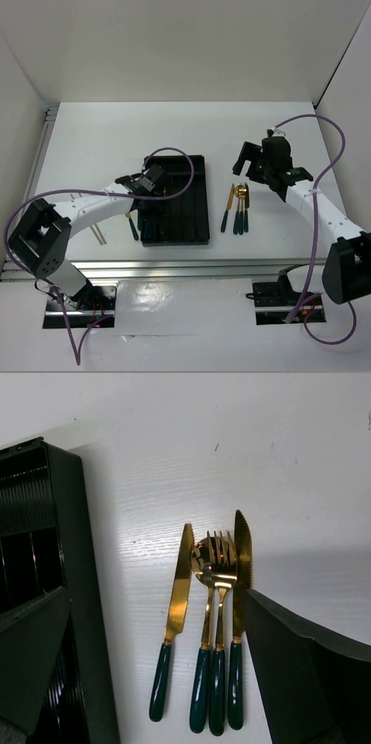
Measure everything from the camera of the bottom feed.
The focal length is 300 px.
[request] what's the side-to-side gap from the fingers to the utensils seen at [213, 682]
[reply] Right: 2 inches.
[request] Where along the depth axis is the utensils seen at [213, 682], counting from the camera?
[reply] 11 inches.
